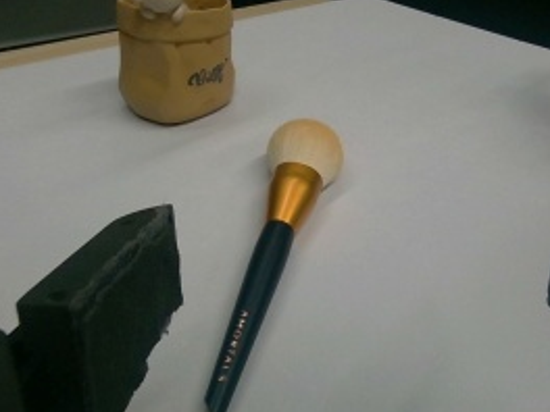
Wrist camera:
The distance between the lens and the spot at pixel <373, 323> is 205 millimeters.
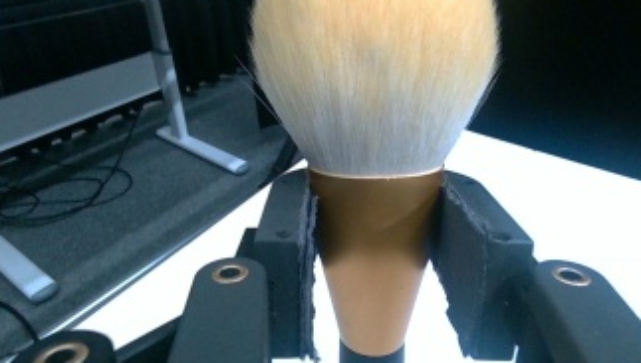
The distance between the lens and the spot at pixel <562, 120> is 590 millimeters.
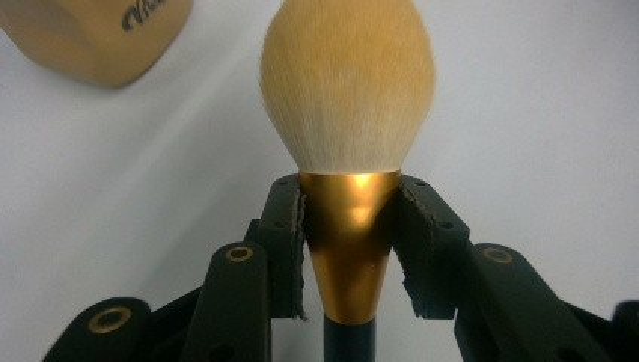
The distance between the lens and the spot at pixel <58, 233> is 141 millimeters.
